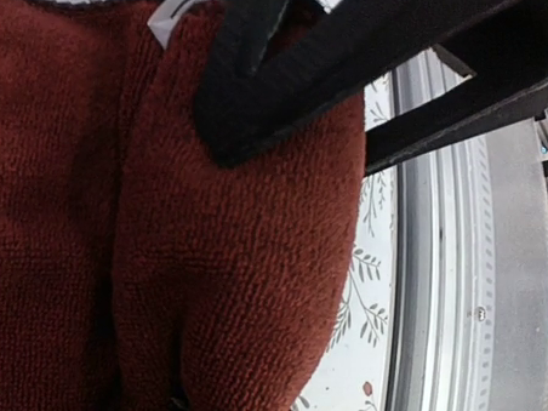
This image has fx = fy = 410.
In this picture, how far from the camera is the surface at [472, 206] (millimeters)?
approximately 291 mm

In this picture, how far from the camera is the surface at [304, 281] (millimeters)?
approximately 78 mm

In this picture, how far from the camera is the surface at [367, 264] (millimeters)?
approximately 183 mm

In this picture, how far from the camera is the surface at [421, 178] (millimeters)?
approximately 243 mm

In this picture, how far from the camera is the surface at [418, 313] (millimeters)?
approximately 225 mm

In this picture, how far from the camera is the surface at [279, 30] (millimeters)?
approximately 85 mm

